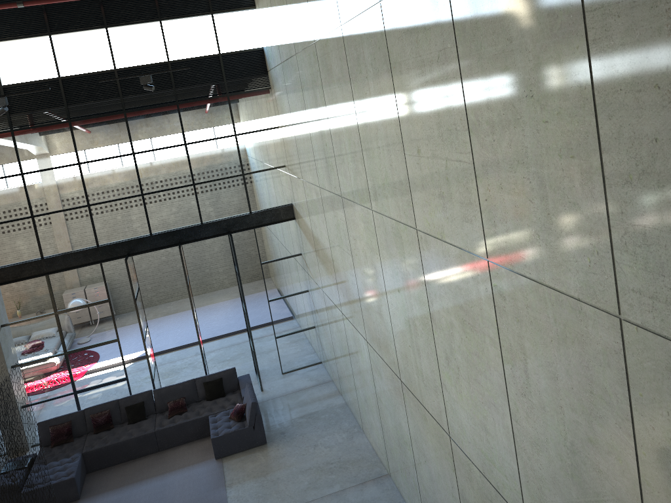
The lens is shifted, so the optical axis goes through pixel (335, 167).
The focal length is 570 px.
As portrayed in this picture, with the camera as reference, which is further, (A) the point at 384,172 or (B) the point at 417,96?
(A) the point at 384,172

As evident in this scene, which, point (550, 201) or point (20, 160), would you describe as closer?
point (550, 201)

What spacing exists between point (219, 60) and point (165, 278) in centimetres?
1047

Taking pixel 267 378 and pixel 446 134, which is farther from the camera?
pixel 267 378

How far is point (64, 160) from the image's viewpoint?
38.5 feet

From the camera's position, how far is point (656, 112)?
104 inches

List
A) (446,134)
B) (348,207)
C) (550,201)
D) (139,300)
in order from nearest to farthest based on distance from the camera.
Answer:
(550,201) → (446,134) → (348,207) → (139,300)

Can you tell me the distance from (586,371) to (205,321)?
50.2 feet

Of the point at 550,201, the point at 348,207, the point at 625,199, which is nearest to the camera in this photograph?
the point at 625,199

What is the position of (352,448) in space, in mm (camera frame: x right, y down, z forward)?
(291, 4889, 10007)

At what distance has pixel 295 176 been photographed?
12039 mm

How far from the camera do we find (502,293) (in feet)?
14.4

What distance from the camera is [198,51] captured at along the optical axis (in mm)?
12283

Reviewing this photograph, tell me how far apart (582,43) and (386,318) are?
5.25 metres

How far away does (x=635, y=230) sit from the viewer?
9.53 ft

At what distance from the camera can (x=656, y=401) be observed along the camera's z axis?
9.84 feet

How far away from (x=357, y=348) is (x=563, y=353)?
6.19 meters

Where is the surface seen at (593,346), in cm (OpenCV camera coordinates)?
(153, 107, 342)

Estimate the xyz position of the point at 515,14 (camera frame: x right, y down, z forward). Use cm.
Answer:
(110, -93, 352)

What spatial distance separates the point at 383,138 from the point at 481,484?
357 cm

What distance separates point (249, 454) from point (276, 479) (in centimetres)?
102

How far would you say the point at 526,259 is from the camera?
12.9ft

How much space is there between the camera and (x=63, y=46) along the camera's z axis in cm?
1158
